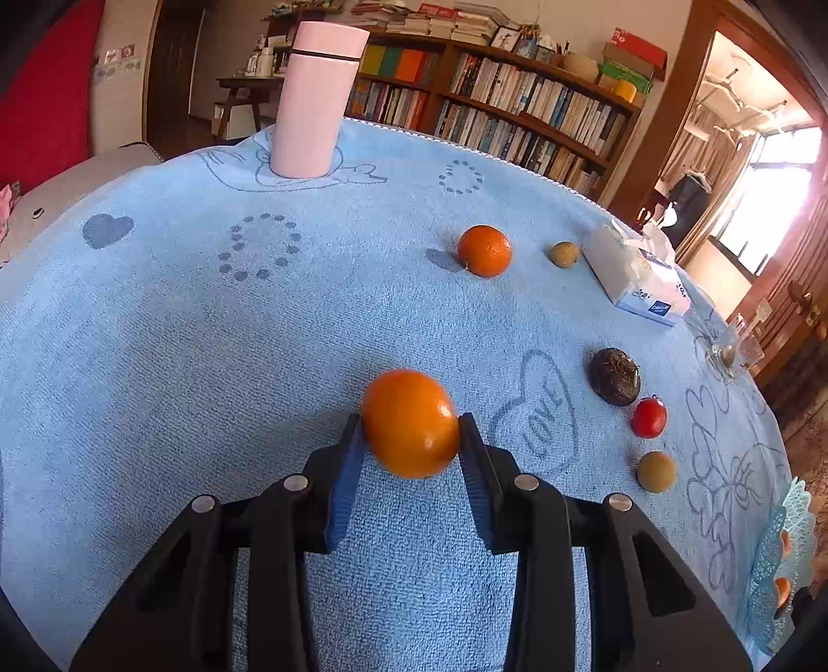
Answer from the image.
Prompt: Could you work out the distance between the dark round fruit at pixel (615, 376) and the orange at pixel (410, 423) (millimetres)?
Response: 145

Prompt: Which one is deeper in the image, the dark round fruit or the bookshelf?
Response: bookshelf

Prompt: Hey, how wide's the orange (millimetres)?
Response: 33

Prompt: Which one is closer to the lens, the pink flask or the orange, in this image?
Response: orange

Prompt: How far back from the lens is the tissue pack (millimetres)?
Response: 236

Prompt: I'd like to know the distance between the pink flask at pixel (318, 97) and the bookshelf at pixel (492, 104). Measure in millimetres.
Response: 1192

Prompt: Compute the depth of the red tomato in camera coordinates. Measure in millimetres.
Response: 159

